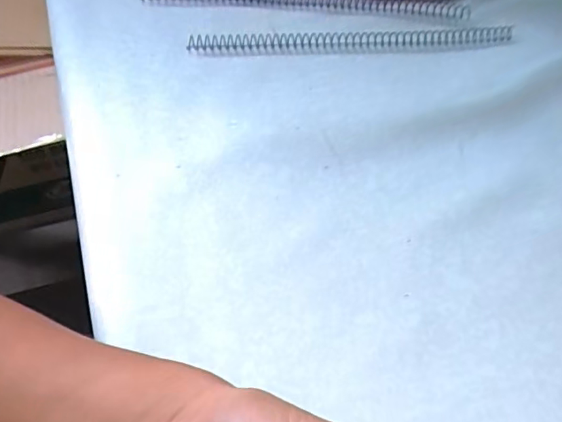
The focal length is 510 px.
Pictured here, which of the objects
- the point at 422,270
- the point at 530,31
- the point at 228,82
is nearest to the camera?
the point at 422,270

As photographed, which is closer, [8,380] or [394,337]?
[8,380]

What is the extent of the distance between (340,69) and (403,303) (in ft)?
0.65

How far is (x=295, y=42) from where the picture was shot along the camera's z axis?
0.42 m

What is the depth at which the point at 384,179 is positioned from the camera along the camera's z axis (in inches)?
14.15

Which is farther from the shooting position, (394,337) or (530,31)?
(530,31)

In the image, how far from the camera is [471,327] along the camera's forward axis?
0.31 meters

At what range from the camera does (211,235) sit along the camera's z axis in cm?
32.7

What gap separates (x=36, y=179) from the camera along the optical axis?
2.234 feet

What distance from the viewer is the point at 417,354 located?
297 millimetres

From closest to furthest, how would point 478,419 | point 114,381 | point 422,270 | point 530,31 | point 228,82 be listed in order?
point 114,381
point 478,419
point 422,270
point 228,82
point 530,31

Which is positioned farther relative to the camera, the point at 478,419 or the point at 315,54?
the point at 315,54

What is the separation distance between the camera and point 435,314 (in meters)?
0.31

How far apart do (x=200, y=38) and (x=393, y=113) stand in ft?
0.55

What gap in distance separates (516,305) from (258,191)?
0.591ft

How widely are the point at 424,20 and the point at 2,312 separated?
1.301 feet

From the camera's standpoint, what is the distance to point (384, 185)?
356 millimetres

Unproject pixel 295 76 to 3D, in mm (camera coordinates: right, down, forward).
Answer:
(11, -106, 404)

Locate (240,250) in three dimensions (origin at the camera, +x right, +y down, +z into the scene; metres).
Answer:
(-0.026, 0.025, 0.324)

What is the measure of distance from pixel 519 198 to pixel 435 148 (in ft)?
0.23

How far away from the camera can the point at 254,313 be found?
303mm

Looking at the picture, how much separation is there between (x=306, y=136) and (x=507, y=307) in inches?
6.96

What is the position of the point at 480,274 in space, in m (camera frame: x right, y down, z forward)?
(0.128, 0.041, 0.326)
